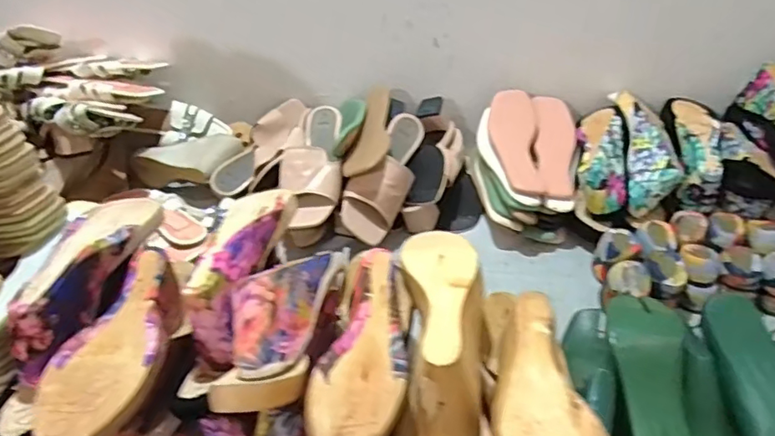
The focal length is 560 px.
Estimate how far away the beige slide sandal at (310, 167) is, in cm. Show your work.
Opposite edges: (313, 108), (313, 227)
Physical size: about 19.2 cm
Apparent size = 227 - 108 = 119 px
Depth = focal length * physical size / apparent size = 560 * 19.2 / 119 = 90.4 cm
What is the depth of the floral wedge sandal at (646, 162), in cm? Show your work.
Opposite edges: (625, 91), (644, 218)
Physical size: about 21.0 cm
Apparent size = sqrt((644 - 625)^2 + (218 - 91)^2) = 128 px
Depth = focal length * physical size / apparent size = 560 * 21.0 / 128 = 91.9 cm
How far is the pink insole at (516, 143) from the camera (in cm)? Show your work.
Opposite edges: (508, 89), (520, 193)
Physical size: about 17.3 cm
Apparent size = sqrt((520 - 508)^2 + (193 - 89)^2) = 105 px
Depth = focal length * physical size / apparent size = 560 * 17.3 / 105 = 92.3 cm
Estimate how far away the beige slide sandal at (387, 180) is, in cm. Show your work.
Opposite edges: (415, 116), (352, 235)
Physical size: about 22.0 cm
Apparent size = sqrt((415 - 352)^2 + (235 - 116)^2) = 135 px
Depth = focal length * physical size / apparent size = 560 * 22.0 / 135 = 91.3 cm
